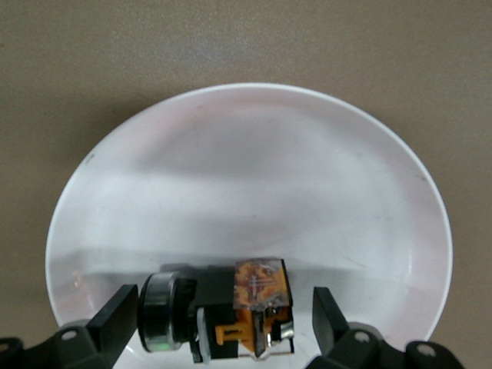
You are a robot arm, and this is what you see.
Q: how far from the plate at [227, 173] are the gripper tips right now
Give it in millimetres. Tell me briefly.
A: Distance from the fingertips to the plate: 71 mm.
